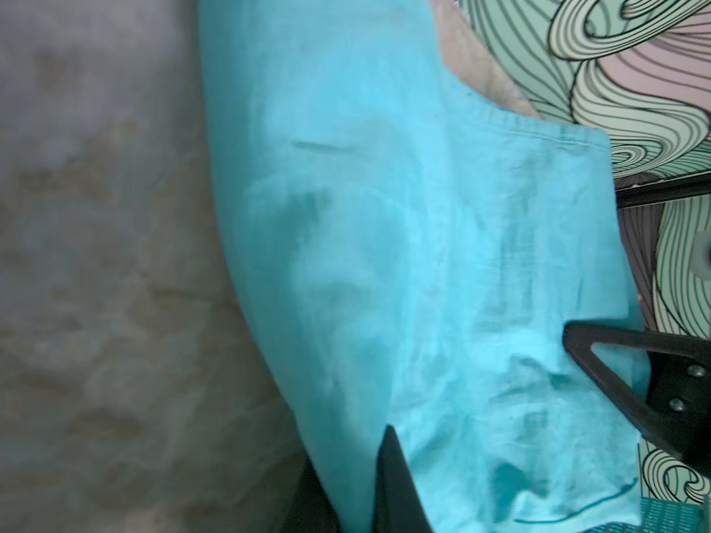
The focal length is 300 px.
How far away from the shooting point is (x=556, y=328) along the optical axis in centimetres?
19.8

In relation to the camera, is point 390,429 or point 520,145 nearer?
point 390,429

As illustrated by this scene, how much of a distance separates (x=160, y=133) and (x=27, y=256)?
1.80 inches

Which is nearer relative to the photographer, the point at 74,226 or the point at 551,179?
the point at 74,226

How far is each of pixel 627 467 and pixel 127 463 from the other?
29.5cm

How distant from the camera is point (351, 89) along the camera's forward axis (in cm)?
8.8

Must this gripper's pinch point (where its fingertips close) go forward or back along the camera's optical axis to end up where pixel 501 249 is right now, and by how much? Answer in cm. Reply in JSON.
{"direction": "forward", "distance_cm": 8.4}

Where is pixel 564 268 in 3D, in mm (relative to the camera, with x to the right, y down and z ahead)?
(142, 1, 202)

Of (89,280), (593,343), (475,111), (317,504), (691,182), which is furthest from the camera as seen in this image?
(691,182)

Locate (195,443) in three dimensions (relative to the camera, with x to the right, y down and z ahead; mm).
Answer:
(-52, 54, 98)

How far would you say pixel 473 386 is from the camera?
0.508 feet

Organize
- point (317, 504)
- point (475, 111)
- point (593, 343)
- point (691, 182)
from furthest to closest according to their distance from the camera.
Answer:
point (691, 182) → point (593, 343) → point (475, 111) → point (317, 504)

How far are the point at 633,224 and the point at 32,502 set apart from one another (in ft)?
2.85

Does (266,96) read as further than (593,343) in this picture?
No

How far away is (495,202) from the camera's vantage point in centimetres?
17.6

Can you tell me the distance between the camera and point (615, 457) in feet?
0.67

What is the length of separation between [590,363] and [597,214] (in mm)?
99

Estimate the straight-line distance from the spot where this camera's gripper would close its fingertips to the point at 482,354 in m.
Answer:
0.10

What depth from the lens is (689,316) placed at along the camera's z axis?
0.56 m

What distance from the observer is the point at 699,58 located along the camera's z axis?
0.30m

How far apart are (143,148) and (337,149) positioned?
6.0cm

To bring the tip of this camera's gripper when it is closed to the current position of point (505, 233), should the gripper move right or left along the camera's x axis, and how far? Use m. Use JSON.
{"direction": "right", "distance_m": 0.091}

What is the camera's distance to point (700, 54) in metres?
0.30

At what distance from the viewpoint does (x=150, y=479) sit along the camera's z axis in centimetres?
9.0

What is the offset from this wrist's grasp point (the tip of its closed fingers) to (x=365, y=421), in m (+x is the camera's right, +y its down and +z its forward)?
(0.003, -0.011, -0.013)

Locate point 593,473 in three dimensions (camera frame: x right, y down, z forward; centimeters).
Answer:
(15.9, 12.9, 19.7)

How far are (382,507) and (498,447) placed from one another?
0.13 m
